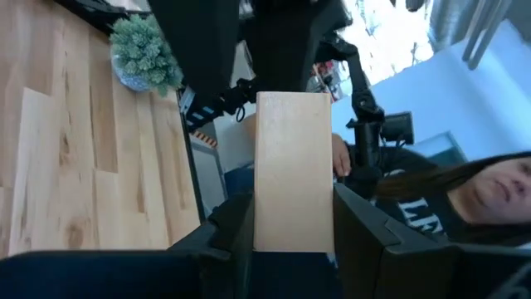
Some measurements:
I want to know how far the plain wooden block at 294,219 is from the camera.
0.102 metres
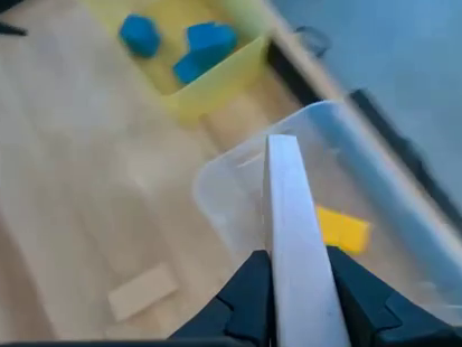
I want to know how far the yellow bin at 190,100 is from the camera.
0.350 metres
